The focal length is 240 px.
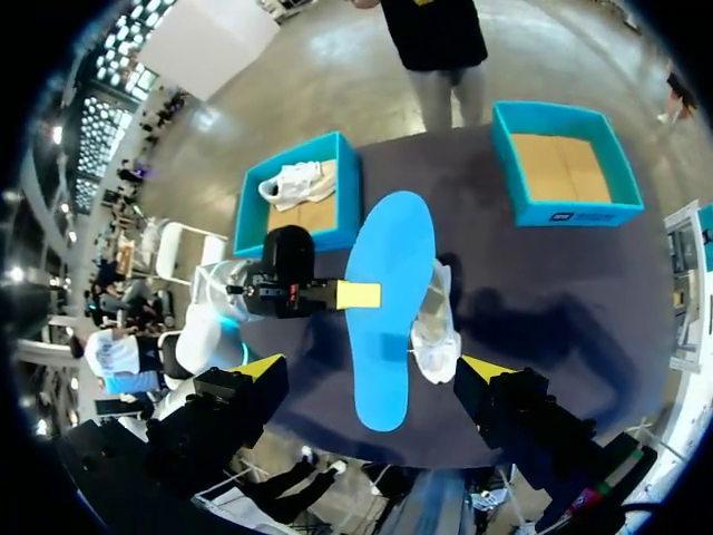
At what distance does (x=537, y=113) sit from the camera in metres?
0.392

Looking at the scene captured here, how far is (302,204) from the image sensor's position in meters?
0.723

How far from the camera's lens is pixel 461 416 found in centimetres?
48.2

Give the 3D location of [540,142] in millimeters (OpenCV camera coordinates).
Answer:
(493, -385, 470)

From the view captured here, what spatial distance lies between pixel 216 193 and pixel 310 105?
1508 mm

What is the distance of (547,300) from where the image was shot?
447mm

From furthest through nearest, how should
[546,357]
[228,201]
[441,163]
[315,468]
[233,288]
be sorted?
[228,201] → [315,468] → [441,163] → [546,357] → [233,288]

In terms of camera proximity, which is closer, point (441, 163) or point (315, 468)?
point (441, 163)

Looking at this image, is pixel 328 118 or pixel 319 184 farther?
pixel 328 118

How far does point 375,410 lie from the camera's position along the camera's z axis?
0.224 m

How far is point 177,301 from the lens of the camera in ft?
7.764

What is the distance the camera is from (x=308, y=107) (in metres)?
1.935

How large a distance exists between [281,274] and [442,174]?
1.687ft

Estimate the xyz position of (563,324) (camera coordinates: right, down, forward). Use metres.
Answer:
(0.467, 0.124, 0.423)

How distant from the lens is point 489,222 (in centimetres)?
52.0

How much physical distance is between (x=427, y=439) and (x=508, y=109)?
89.1 cm

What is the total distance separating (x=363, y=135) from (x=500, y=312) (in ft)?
5.551

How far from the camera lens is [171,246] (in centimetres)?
127.8

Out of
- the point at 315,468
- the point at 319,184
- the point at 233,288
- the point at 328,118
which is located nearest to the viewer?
the point at 233,288

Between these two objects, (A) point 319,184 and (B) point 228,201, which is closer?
(A) point 319,184

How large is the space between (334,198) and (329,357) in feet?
1.528

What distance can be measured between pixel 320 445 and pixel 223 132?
13.020 feet

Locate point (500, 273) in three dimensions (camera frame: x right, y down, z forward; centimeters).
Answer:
(30.5, -0.1, 49.8)
